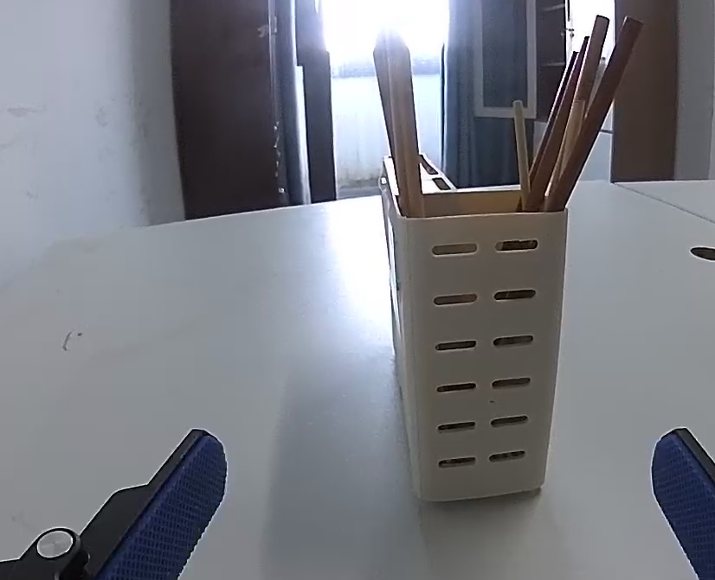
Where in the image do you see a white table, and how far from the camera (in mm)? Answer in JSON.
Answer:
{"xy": [222, 325], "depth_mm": 486}

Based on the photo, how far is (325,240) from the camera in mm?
729

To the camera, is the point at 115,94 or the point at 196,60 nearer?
the point at 115,94

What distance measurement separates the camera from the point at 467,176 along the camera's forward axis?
10.209 feet

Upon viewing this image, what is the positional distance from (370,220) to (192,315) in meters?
0.365

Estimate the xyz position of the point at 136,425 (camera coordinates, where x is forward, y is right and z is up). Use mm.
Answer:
(347, -159, -94)

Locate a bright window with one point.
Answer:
[383,5]

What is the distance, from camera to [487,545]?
0.210m

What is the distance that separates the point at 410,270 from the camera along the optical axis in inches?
7.77

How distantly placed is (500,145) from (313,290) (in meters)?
2.770

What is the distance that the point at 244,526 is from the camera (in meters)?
0.239

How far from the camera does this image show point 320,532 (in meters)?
0.232

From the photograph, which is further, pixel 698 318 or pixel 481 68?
pixel 481 68

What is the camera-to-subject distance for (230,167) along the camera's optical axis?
218.9 centimetres

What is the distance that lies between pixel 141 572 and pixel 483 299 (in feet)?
0.507

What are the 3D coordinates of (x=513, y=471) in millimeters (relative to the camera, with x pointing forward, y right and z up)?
(232, 71, -86)

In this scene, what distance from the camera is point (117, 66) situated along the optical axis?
1.371 m

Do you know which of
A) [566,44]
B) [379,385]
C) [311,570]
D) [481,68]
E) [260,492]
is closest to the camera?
[311,570]

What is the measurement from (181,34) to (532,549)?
7.430ft
